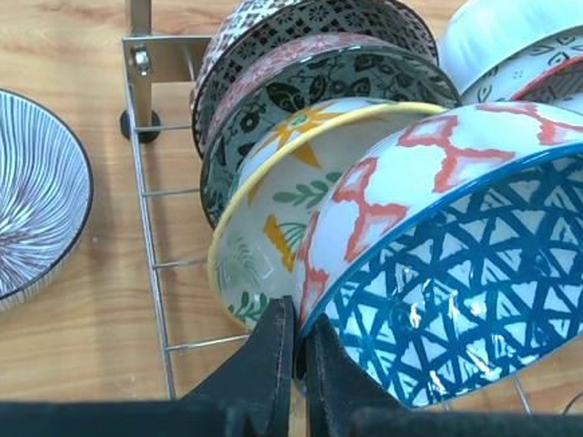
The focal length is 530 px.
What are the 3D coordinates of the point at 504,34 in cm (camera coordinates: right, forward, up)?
(9.3, 23.1, 8.0)

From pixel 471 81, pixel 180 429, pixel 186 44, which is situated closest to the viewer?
pixel 180 429

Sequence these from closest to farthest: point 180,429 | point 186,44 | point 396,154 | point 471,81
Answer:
1. point 180,429
2. point 396,154
3. point 471,81
4. point 186,44

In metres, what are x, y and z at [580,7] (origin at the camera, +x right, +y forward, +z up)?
(0.124, 0.226, 0.090)

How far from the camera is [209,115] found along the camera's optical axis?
224mm

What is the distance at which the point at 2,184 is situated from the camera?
26.5 centimetres

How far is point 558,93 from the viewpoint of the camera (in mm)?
229

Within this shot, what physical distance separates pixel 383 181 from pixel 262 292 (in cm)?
10.9

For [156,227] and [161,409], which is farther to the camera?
[156,227]

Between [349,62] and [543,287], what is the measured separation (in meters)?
0.105

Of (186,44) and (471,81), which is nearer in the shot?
(471,81)

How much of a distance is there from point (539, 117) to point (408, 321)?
88 millimetres

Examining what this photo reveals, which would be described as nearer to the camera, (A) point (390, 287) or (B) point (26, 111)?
(A) point (390, 287)

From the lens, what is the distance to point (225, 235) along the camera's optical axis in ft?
0.622

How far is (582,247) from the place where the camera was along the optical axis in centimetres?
16.5

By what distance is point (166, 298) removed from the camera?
0.897ft

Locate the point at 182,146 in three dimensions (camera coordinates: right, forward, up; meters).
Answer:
(-0.066, 0.324, 0.043)

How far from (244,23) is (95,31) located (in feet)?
0.645

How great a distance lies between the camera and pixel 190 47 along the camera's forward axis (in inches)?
10.50

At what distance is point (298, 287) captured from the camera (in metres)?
0.130

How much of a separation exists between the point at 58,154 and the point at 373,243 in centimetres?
19.6

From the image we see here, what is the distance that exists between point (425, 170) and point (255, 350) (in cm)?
5.1

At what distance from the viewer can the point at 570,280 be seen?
17.0 cm
